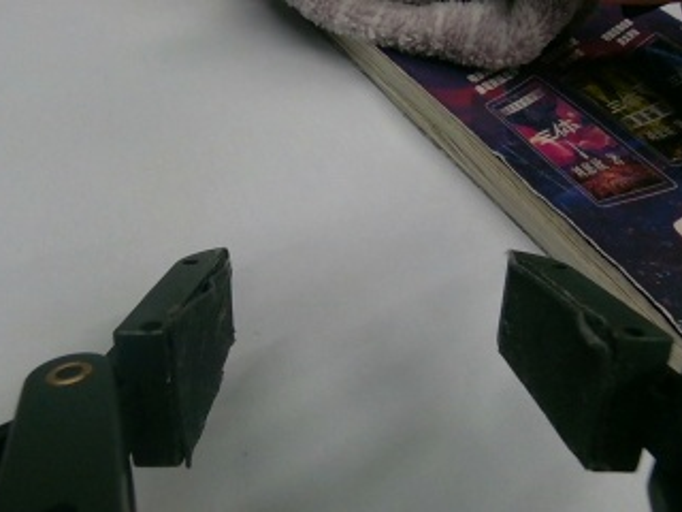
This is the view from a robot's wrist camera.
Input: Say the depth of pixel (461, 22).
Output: About 18.0 centimeters.
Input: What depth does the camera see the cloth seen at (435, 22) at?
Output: About 18.0 centimeters.
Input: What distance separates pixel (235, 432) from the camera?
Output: About 10.6 centimeters.
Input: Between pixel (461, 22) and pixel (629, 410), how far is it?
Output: About 15.8 centimeters.
